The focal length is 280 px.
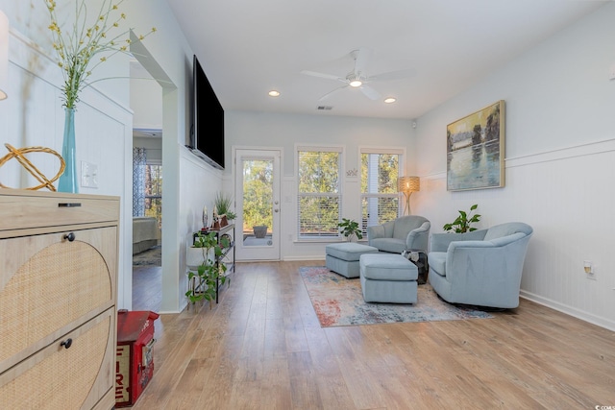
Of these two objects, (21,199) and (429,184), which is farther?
(429,184)

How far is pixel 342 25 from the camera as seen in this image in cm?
265

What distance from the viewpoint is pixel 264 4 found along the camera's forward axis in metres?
2.37

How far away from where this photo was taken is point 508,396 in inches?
59.3

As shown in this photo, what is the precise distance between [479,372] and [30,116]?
2.60 meters

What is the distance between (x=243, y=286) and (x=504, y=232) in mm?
3014

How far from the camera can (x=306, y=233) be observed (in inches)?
211

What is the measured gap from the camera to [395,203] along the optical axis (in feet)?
18.6

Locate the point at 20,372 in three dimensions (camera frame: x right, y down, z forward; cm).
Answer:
(-71, 41, 70)

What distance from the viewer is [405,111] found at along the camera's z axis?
5156 millimetres

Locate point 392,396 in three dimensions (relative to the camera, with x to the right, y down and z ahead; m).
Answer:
(0.45, 1.02, 1.51)

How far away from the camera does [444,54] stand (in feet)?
10.5

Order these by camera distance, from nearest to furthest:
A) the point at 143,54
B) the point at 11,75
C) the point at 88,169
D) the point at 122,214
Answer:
the point at 11,75
the point at 88,169
the point at 122,214
the point at 143,54

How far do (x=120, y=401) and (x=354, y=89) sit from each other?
410 centimetres

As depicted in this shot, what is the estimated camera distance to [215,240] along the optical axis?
9.39 ft

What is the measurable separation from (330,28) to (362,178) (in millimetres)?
3205

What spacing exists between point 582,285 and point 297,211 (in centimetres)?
390

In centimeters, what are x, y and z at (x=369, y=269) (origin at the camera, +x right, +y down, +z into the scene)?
(64, 66, 290)

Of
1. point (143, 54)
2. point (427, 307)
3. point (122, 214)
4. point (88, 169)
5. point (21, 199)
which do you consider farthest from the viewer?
point (427, 307)

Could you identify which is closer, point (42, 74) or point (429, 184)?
point (42, 74)

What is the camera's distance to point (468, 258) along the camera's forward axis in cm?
270

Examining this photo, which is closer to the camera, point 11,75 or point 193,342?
point 11,75

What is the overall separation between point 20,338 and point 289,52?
323 centimetres
